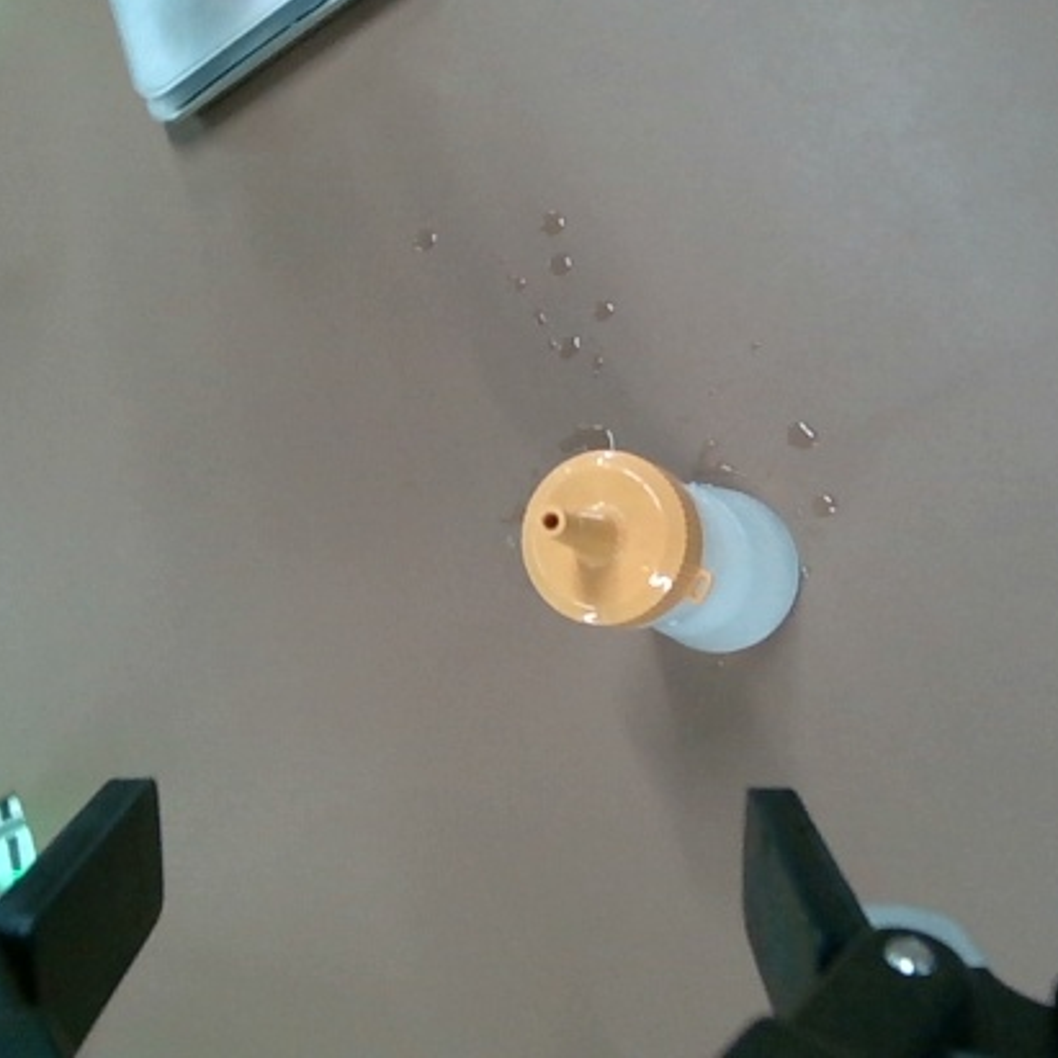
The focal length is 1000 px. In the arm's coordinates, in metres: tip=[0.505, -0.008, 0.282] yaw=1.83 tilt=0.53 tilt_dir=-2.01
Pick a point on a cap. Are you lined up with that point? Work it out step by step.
Cap: at (608, 531)
Spot straight below the gripper: (774, 713)
Gap right in the image ~ -0.016 m
Gap up in the image ~ 0.061 m
Image right, in the arm's axes = (cos(yaw), sin(yaw)) = (cos(1.83), sin(1.83)) = (-0.256, 0.967)
Image up, in the arm's axes = (-sin(yaw), cos(yaw)) = (-0.967, -0.256)
Move = gap right * image right + gap up * image up = -0.016 * (-0.256, 0.967) + 0.061 * (-0.967, -0.256) = (-0.055, -0.031) m
New position = tip + move = (0.505, -0.008) + (-0.055, -0.031) = (0.450, -0.039) m
Length of the move = sqrt((-0.055)**2 + (-0.031)**2) = 0.063 m
Lined up (within 0.02 m)? 0.063 >= 0.02, so no
